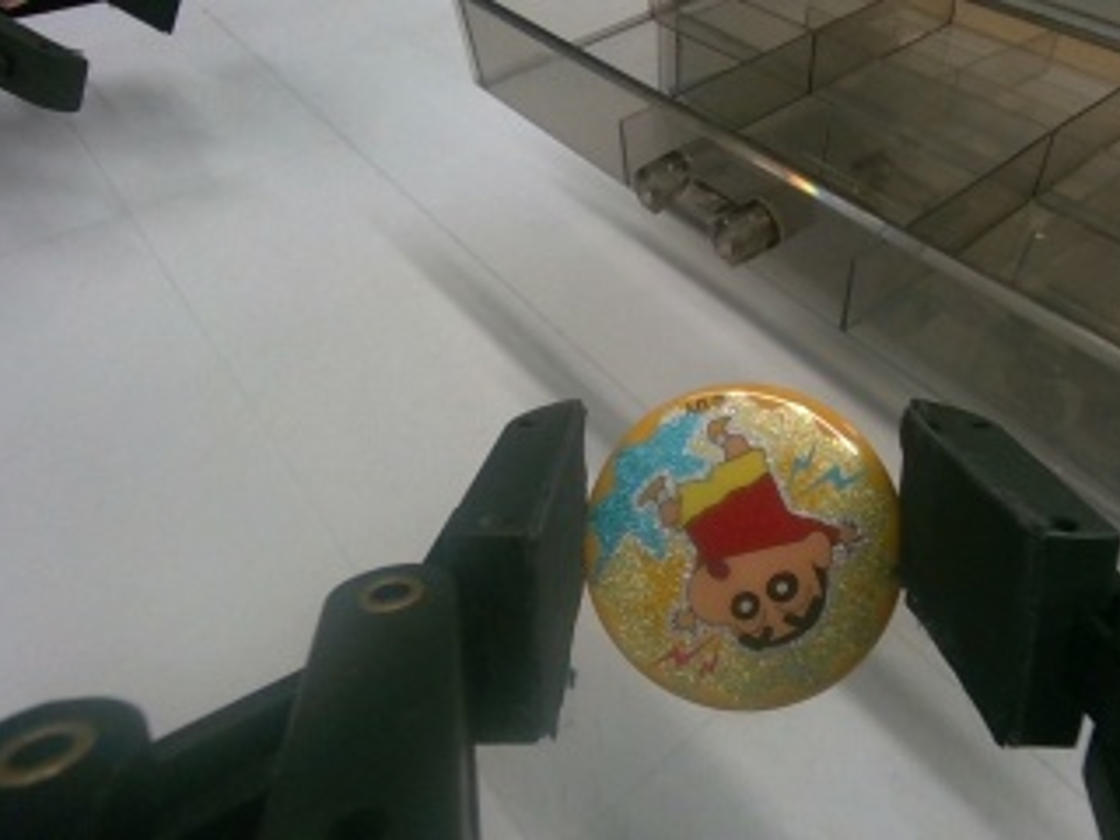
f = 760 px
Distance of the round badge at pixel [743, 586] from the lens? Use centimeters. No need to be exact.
approximately 8 cm
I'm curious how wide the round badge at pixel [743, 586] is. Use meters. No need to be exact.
approximately 0.04 m
